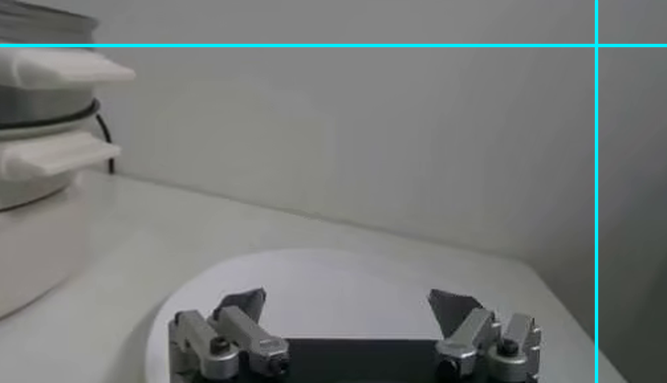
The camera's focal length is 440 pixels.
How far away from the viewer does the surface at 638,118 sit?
557 millimetres.
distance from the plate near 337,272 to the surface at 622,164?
418 millimetres.
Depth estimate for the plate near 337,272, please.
452 millimetres.
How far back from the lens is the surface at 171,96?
600 millimetres.
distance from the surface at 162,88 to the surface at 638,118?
631 millimetres.
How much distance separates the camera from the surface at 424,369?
147 millimetres.
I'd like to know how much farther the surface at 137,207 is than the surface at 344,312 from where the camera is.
146 millimetres.
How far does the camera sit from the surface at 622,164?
578 millimetres.
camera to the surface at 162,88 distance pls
598 millimetres.
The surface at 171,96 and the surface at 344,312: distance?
389 millimetres.
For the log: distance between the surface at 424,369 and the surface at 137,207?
502 millimetres.
